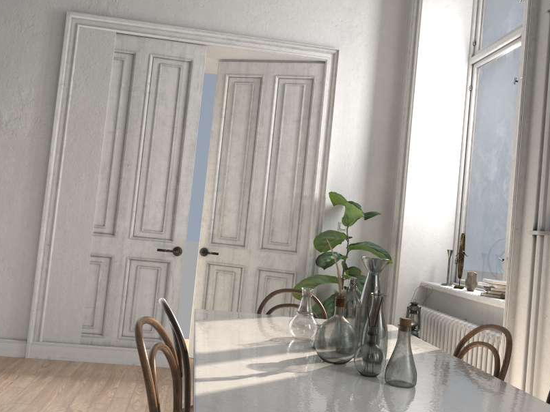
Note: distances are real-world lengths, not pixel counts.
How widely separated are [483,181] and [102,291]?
10.8ft

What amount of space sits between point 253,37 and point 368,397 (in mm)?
4138

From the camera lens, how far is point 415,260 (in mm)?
5122

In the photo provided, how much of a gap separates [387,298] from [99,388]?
243 centimetres

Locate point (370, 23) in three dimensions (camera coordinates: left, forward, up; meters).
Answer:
(-0.87, 5.52, 1.67)

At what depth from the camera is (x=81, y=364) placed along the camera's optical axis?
16.3ft

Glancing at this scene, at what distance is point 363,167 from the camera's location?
5466mm

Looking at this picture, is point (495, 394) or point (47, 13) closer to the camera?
point (495, 394)

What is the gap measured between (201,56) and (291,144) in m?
1.11

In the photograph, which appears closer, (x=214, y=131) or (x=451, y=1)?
(x=451, y=1)

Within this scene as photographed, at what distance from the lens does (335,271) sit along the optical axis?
540cm

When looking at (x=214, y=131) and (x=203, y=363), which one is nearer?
(x=203, y=363)

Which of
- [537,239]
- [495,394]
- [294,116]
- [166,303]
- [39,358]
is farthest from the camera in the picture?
[294,116]

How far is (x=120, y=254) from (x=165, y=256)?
0.37m

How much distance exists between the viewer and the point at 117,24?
5.21m

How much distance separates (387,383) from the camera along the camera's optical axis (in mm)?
1948

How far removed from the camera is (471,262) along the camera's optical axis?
4.91 metres

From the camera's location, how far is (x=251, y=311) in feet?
18.0

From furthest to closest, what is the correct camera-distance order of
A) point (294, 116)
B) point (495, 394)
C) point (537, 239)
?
point (294, 116) > point (537, 239) > point (495, 394)

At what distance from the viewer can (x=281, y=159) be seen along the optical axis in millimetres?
5534

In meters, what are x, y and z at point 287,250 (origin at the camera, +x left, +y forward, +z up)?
(-0.11, 5.45, -0.40)

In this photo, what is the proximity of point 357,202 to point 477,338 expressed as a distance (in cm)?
192

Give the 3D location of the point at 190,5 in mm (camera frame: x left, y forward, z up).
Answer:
(739, 5309, 1769)
